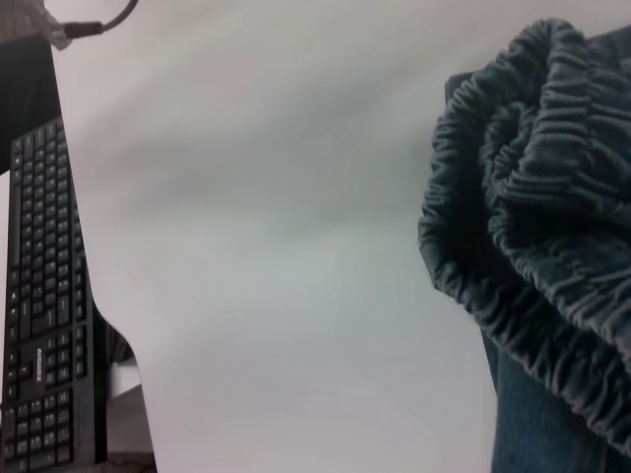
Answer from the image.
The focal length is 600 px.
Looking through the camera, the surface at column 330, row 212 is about 34cm away.
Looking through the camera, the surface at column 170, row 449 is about 33cm away.
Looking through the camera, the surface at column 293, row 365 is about 32cm away.
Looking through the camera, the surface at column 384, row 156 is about 34cm away.
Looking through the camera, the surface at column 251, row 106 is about 39cm away.
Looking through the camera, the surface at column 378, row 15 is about 38cm away.
